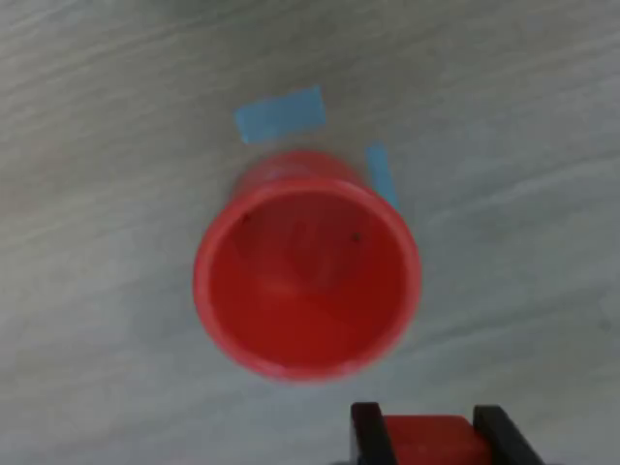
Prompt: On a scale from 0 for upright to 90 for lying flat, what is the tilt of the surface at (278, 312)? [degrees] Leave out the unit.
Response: 1

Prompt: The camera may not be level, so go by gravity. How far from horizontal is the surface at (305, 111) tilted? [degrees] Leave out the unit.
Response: 0

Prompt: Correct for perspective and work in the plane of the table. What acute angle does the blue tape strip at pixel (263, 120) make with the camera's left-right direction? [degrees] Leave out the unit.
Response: 13

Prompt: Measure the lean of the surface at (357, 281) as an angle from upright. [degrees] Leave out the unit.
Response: 4

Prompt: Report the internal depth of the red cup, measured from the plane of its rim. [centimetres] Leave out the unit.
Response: 7

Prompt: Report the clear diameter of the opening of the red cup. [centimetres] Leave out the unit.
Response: 9

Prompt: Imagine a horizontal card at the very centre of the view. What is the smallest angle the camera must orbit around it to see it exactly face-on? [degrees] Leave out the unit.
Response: 22

